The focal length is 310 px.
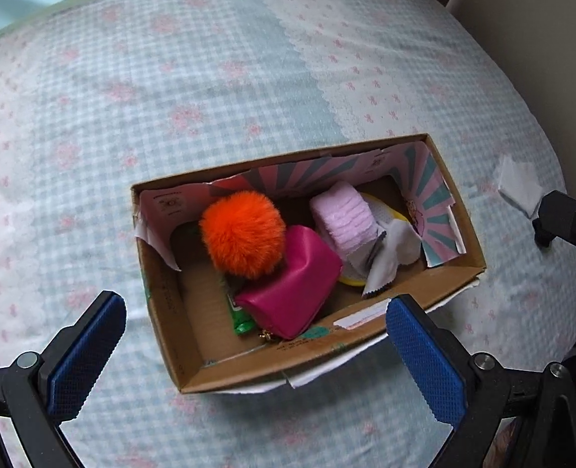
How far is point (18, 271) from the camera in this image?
10.47 inches

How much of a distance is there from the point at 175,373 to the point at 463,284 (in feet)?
0.880

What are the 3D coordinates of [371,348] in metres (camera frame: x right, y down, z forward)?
(0.098, 0.132, 0.332)

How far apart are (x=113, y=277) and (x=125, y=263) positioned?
20mm

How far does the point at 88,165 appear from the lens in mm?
320

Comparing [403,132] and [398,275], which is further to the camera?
[403,132]

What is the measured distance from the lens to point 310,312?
287 millimetres

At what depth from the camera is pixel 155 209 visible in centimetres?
26.5

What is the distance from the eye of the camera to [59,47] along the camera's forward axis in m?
0.351

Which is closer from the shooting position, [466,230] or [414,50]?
[466,230]

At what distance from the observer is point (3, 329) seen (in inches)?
9.51

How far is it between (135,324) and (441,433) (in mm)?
405

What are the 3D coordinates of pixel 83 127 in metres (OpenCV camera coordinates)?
(-0.272, -0.140, 0.330)

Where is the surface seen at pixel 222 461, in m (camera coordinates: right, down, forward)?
(-0.063, 0.249, 0.264)

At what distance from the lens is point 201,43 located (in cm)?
40.2

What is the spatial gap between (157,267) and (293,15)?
0.489 m

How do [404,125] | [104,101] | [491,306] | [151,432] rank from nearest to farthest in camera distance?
[151,432] < [104,101] < [491,306] < [404,125]

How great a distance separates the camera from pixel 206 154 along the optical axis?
0.358 metres

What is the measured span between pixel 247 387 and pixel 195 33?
491mm

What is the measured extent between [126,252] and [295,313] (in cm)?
19.2

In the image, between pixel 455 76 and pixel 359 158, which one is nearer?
pixel 359 158

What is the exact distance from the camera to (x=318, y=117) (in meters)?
0.406

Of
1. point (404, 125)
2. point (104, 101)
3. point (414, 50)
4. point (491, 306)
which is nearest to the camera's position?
point (104, 101)
